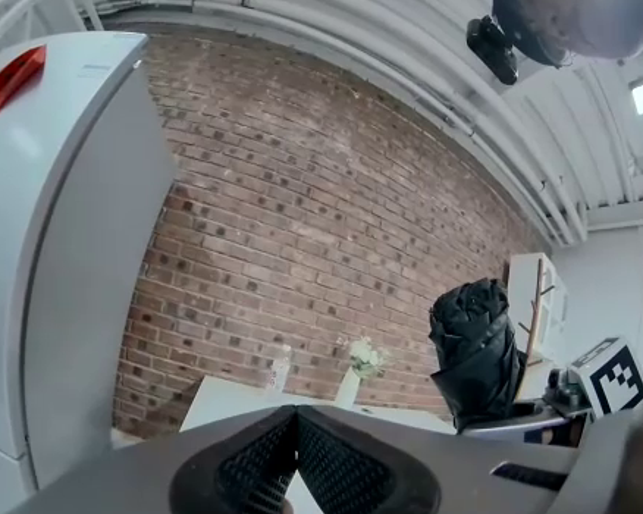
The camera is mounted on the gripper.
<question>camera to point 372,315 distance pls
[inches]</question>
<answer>39.9</answer>
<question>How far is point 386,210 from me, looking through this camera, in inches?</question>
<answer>44.3</answer>
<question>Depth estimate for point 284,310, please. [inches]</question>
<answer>34.1</answer>
